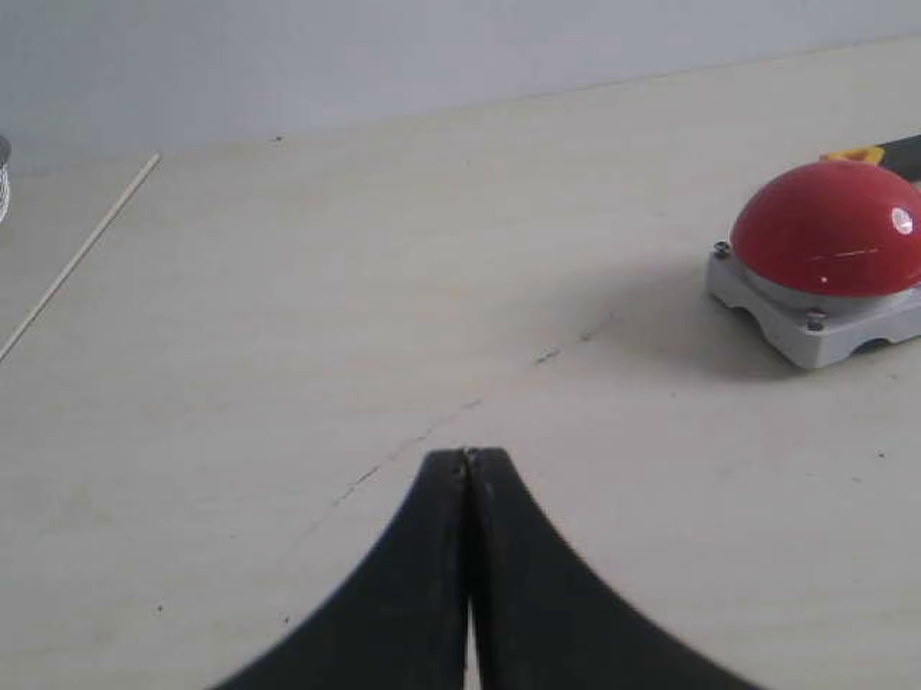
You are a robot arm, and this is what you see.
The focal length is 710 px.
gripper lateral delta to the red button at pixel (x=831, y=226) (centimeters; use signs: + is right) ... 15.6
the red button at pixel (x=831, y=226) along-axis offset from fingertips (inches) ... 7.7
